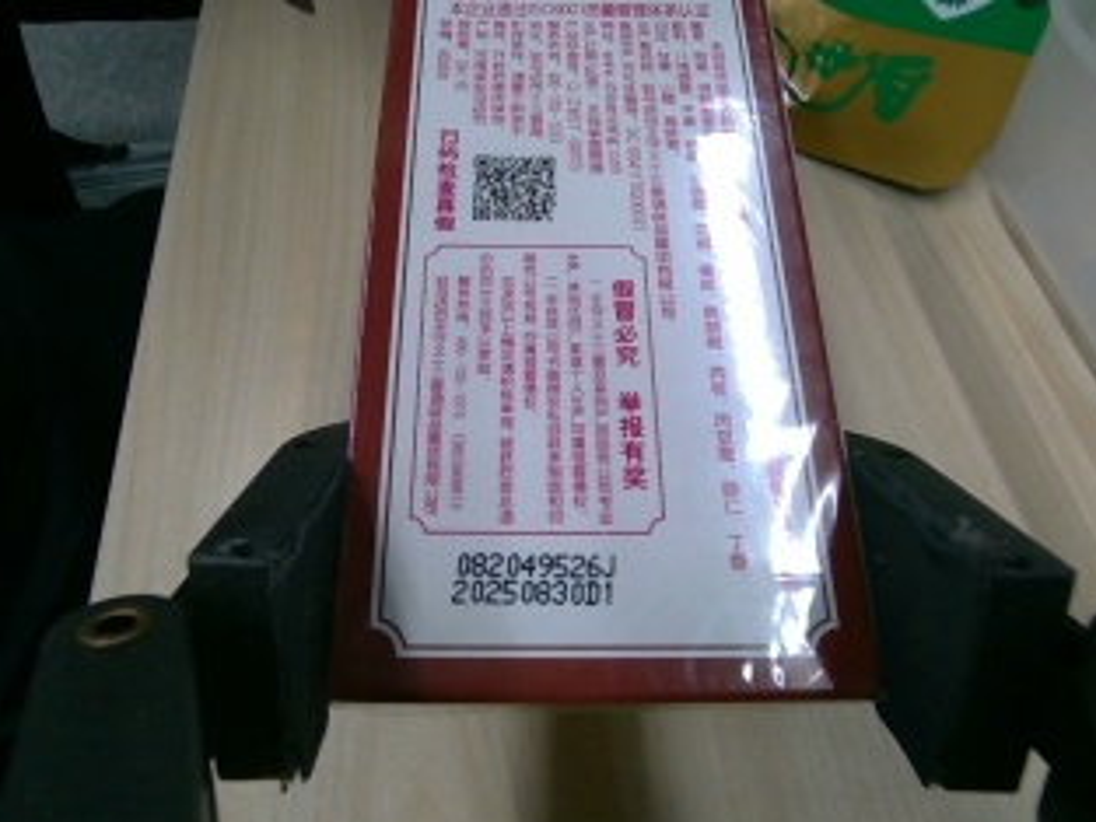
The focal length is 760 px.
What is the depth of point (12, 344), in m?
0.253
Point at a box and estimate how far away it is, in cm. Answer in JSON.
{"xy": [604, 550], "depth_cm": 7.5}
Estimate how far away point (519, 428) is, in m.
0.079
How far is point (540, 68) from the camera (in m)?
0.095
